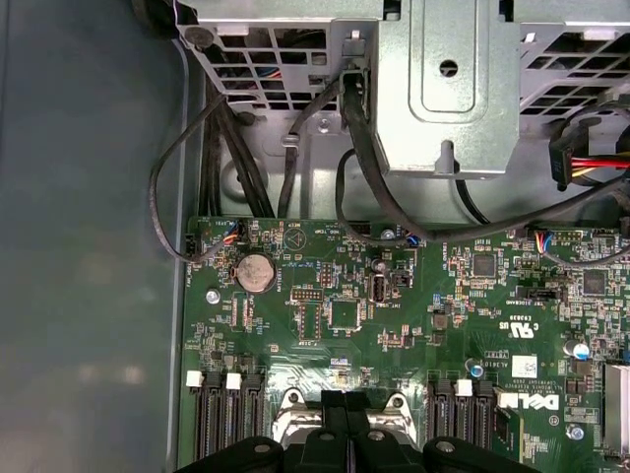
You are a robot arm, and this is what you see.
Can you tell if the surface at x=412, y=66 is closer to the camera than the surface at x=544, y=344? Yes
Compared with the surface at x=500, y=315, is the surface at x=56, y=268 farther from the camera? No
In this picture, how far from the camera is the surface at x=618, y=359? 204 millimetres
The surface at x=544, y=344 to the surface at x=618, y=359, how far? 39 millimetres
